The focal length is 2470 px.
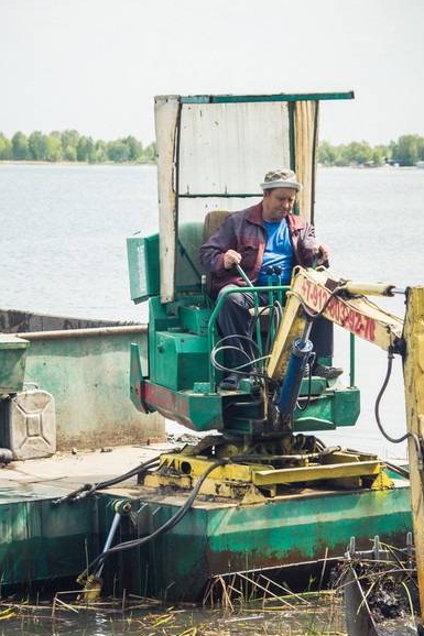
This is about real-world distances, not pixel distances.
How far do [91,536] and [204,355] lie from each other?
1618mm

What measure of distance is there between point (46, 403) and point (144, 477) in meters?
2.17

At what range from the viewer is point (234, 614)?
16515 millimetres

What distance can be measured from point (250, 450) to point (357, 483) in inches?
34.6

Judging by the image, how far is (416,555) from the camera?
13.3 metres

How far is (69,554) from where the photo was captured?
1769 cm

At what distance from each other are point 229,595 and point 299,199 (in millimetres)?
3564

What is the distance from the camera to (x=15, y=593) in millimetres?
17498

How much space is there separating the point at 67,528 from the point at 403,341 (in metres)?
4.96

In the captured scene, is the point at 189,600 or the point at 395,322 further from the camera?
the point at 189,600

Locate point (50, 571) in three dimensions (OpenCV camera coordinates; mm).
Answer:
(-1151, 1805, 17492)

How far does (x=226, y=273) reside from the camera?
56.4ft

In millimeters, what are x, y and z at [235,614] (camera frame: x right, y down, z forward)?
(156, 1992, 16515)

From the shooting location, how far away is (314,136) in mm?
18988

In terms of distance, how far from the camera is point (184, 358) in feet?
56.8

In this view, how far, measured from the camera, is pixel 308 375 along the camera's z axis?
664 inches

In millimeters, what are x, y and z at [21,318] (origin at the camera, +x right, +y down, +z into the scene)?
(-1916, 5, 24789)

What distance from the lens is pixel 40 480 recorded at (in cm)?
1881

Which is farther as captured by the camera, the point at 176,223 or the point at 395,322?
the point at 176,223

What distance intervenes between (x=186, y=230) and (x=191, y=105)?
3.03ft
